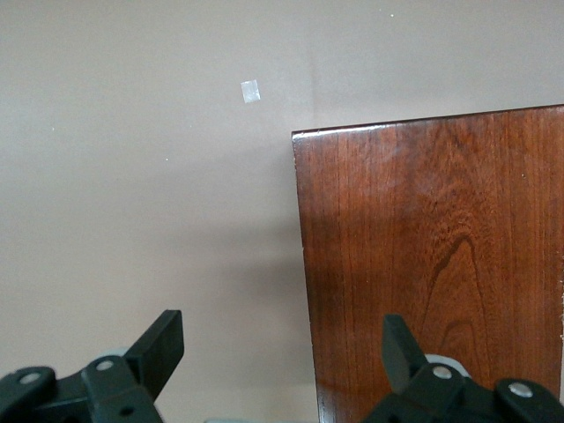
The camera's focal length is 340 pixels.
Would you say the point at (48, 93) or the point at (404, 361) is farther from the camera? -> The point at (48, 93)
Which is at less depth: the point at (515, 337) or the point at (125, 236)? -> The point at (515, 337)
Give me the depth of the point at (234, 33). I need it in cm. Spell it out. -> Forty-nine centimetres
The point at (154, 101) — depth? I need it in cm. Spell it out. -> Fifty-one centimetres
Compute the norm of the vector from the point at (344, 64) to the point at (404, 361). I need it in cm. Spell it out. -> Forty-six centimetres
